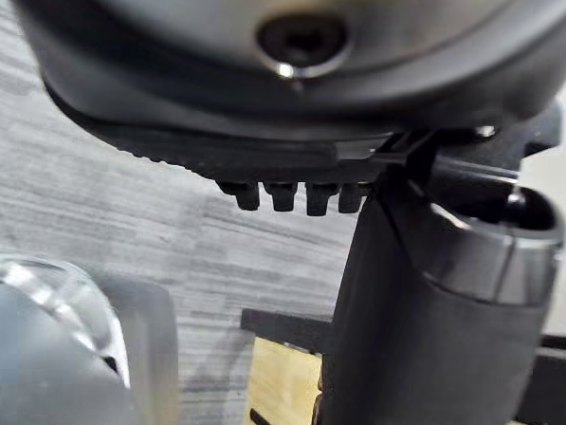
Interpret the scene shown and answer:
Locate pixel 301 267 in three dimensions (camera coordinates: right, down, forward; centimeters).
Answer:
(5.1, 14.8, 73.9)

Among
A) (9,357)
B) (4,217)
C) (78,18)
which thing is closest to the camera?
(78,18)

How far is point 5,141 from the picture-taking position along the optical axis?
53.7 cm

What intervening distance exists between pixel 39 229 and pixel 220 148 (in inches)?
25.06

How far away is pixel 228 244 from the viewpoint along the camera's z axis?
0.672m

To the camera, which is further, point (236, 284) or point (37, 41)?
point (236, 284)

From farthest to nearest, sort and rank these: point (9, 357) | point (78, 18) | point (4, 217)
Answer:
point (4, 217) > point (9, 357) > point (78, 18)

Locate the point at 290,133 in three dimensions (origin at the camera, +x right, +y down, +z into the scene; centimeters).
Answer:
(0.2, -1.6, 6.0)

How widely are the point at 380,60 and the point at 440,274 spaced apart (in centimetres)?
3.7

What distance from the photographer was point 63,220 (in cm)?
55.5

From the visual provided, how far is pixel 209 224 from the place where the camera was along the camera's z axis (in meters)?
0.659

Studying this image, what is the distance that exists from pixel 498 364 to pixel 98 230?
2.151 ft

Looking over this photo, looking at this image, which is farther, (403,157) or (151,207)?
(151,207)

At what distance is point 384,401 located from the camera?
5.4cm

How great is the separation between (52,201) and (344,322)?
0.658 metres

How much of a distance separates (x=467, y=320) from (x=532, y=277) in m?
0.012

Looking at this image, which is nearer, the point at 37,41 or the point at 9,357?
the point at 37,41

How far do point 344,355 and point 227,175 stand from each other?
59mm

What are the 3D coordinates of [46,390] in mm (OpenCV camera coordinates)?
(-144, 108, 173)

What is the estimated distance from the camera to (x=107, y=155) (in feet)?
1.971

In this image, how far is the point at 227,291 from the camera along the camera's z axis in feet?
2.148

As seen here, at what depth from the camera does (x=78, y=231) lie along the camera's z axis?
22.03 inches

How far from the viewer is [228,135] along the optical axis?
6.2 cm
